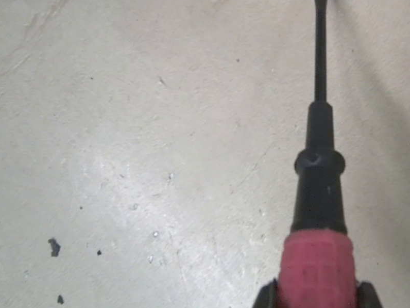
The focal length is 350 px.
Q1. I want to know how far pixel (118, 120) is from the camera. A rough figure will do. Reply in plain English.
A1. From where the picture was taken, pixel (118, 120) is about 7 inches away.

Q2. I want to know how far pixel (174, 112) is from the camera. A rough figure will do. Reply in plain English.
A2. From where the picture was taken, pixel (174, 112) is about 7 inches away.

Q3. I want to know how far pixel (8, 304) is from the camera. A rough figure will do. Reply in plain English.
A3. From where the picture was taken, pixel (8, 304) is about 8 inches away.

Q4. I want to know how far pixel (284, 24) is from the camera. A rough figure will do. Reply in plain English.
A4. From where the picture was taken, pixel (284, 24) is about 6 inches away.

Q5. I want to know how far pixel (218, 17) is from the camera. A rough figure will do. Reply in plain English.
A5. From where the picture was taken, pixel (218, 17) is about 7 inches away.

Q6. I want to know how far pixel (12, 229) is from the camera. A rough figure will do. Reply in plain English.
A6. From where the picture was taken, pixel (12, 229) is about 8 inches away.

